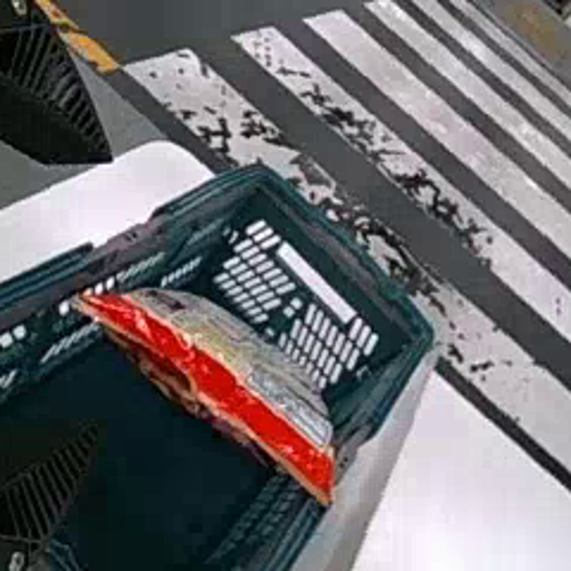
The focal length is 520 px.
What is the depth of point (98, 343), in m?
0.431
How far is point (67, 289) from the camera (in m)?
0.303
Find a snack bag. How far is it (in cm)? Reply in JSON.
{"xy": [217, 386], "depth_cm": 28.3}
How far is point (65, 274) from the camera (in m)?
0.287
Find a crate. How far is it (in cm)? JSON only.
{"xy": [408, 305], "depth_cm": 40.4}
